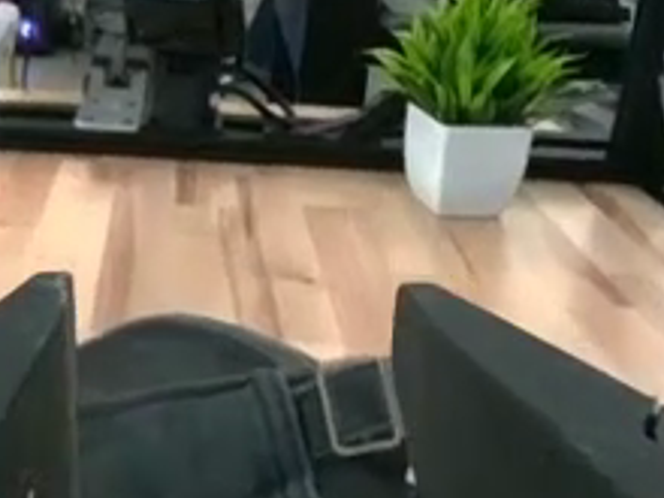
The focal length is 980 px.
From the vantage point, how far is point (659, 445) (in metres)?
0.077

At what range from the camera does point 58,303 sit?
96 mm

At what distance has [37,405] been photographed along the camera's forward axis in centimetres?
8.2

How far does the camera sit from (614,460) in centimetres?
7.5

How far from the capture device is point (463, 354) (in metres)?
0.094

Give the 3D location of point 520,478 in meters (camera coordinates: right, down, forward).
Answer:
(0.015, 0.018, 0.085)

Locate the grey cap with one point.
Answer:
(242, 460)

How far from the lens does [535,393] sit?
0.278 feet

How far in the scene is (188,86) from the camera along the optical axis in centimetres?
75.7

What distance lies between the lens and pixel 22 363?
3.16 inches

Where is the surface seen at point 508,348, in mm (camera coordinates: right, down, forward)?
(15, 9, 94)
